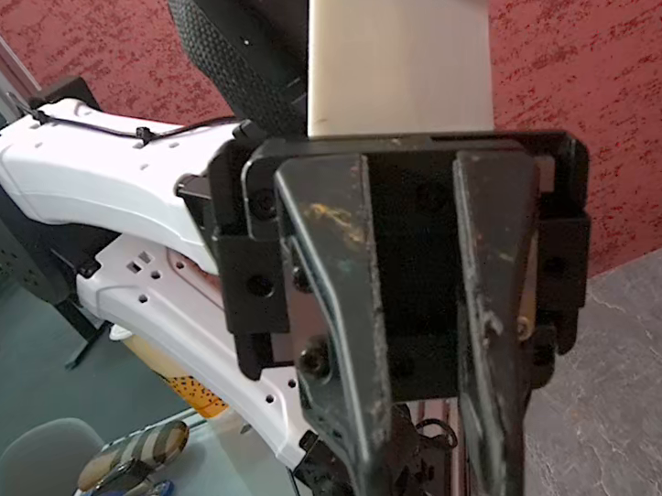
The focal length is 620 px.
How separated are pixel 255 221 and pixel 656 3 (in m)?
0.578

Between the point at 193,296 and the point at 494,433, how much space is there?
1.299 feet

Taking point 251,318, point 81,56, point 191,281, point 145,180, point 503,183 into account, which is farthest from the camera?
point 81,56

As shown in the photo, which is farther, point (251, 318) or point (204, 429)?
point (204, 429)

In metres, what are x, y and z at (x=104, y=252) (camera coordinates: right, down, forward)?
(-0.147, 0.004, 0.475)

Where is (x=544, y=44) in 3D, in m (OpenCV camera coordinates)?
(0.221, -0.198, 0.613)

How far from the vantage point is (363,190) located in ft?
0.457

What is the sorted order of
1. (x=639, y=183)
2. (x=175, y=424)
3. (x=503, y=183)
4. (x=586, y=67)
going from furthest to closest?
(x=175, y=424) → (x=639, y=183) → (x=586, y=67) → (x=503, y=183)

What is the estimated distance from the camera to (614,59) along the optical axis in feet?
1.980

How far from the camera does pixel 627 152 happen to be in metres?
0.643

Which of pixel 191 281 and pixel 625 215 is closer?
pixel 191 281

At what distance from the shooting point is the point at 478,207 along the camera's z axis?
0.132 meters

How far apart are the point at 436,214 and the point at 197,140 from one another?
0.241m

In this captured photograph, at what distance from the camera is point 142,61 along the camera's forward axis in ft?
2.325

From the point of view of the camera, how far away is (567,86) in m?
0.626

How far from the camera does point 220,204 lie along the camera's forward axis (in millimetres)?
174

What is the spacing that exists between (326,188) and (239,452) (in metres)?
0.703

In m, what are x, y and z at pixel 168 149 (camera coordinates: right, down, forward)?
(-0.084, -0.050, 0.375)

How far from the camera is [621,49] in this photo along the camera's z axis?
1.964 ft

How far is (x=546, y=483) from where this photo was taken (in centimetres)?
48.5

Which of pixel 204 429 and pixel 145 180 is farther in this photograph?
pixel 204 429

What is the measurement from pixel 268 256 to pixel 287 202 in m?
0.039

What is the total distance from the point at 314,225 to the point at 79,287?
378 mm
